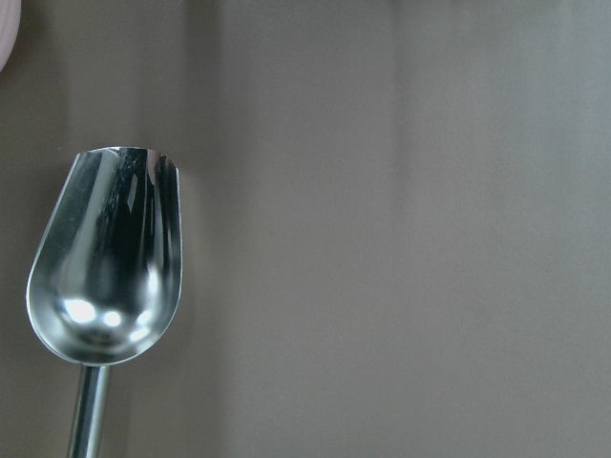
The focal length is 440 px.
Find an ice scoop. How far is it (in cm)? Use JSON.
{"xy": [105, 277], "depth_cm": 29.2}
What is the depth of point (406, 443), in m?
0.339
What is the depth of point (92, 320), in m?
0.289
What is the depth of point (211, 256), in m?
0.329
